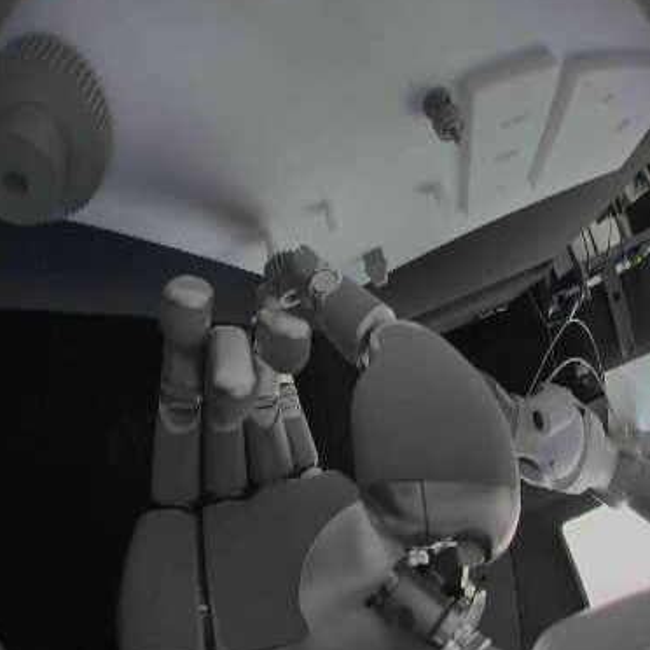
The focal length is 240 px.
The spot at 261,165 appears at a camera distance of 9.5 cm.
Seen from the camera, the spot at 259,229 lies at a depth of 13.6 cm.
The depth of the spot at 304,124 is 8.3 cm.
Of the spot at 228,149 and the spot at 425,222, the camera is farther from the spot at 425,222.
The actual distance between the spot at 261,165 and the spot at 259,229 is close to 4.4 cm.
